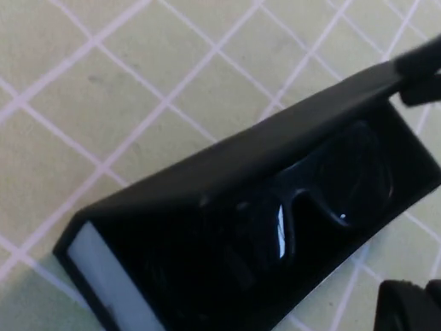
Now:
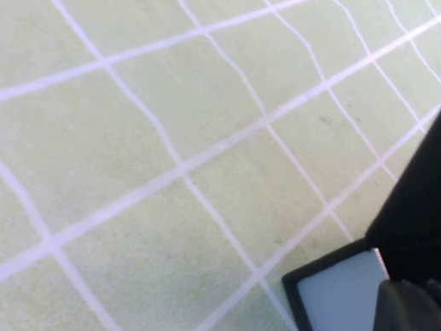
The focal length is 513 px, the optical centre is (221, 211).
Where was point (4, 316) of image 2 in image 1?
out of view
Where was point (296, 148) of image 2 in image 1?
[61, 118]
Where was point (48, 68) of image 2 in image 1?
out of view
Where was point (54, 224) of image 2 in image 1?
out of view
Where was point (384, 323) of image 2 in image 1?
on the gripper
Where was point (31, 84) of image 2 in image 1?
out of view
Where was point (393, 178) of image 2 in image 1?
[182, 115]
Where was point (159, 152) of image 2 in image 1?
out of view
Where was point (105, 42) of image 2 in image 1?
out of view
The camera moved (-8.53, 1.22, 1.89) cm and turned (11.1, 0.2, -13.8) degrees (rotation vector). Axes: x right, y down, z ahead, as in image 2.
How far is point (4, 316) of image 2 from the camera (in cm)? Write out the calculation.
In image 1: out of view, so can't triangulate
Depth: about 11.1 cm
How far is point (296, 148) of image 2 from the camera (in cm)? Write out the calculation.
In image 1: (61, 118)
Lens distortion: small
With the camera's turn undone = (61, 118) rotated by (-11.1, -0.2, 13.8) degrees = (77, 183)
Shift in x = 77 - 296 = -219 px
Pixels from centre = 77 - 221 = -144 px
Depth = (focal length * move right - pixels from centre * move ahead) / shift = (513 * (-8.53) - (-144) * 1.89) / (-219) = (-4375.89 - (-272.16)) / (-219) = -4103.73 / (-219) = 18.7 cm
